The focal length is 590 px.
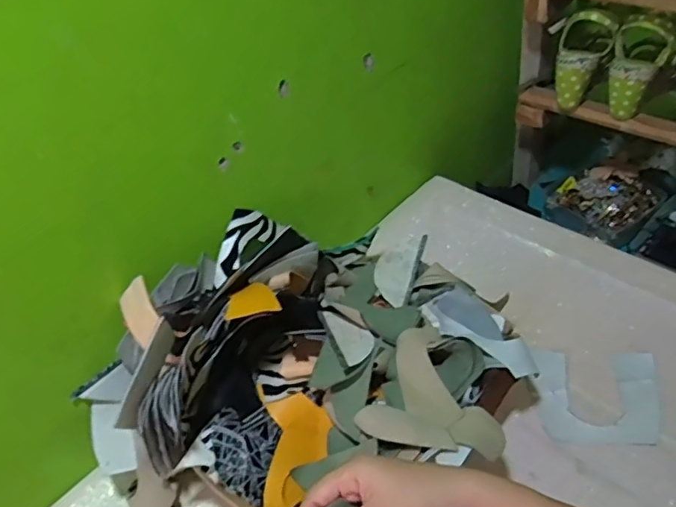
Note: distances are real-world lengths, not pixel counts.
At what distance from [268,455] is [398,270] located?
26.1cm

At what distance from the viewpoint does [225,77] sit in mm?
636

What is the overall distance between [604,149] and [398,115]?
55.2cm

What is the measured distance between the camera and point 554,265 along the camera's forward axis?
820 mm

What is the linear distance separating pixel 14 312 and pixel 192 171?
0.735 ft

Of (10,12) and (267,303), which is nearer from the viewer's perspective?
(10,12)

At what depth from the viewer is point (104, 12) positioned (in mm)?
508

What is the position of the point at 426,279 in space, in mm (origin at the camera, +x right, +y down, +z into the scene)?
(107, 32, 702)

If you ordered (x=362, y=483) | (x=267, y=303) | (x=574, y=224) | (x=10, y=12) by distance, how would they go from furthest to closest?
(x=574, y=224) → (x=267, y=303) → (x=10, y=12) → (x=362, y=483)

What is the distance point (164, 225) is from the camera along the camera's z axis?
2.160 feet

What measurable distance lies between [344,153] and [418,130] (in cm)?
18.0

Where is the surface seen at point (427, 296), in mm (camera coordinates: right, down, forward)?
(107, 51, 700)

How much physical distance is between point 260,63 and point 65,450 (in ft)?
1.573

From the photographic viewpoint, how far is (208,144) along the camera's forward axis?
0.649 meters

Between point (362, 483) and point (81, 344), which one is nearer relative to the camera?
point (362, 483)

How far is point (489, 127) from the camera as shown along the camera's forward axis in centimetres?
106.4

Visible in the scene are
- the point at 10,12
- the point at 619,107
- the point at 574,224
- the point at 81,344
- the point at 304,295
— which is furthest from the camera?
the point at 574,224

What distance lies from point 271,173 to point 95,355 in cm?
30.8

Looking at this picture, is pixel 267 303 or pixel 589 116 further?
pixel 589 116

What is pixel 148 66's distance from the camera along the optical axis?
561mm

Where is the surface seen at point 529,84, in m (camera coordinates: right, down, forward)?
(0.324, -0.286, 0.979)

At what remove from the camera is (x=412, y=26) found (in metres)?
0.836

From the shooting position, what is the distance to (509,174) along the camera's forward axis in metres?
1.142
